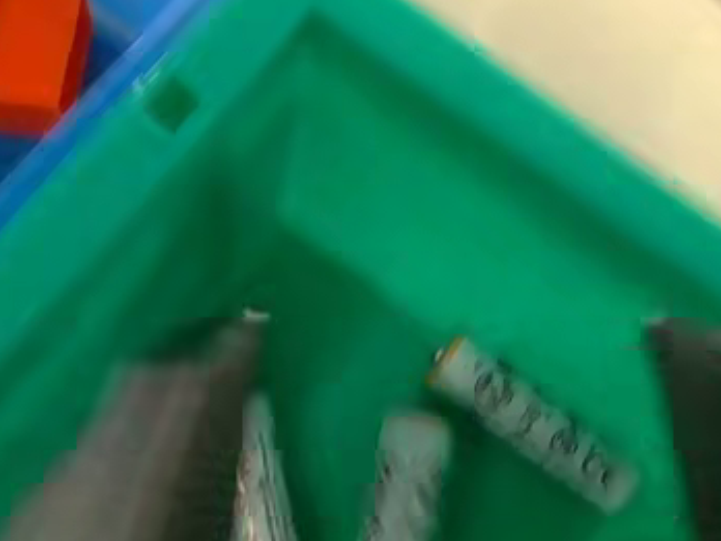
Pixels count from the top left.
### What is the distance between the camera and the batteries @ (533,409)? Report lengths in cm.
About 17.7 cm.

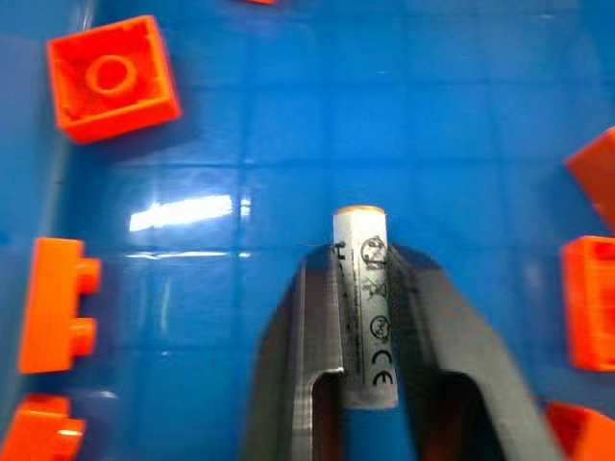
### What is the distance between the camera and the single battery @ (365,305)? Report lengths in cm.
About 9.3 cm.

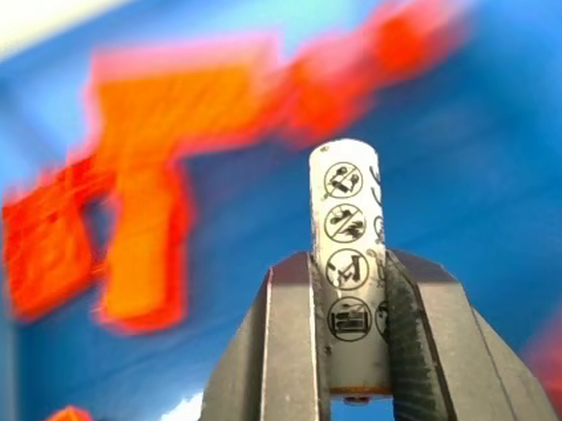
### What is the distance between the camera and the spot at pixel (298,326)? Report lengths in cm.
About 7.2 cm.

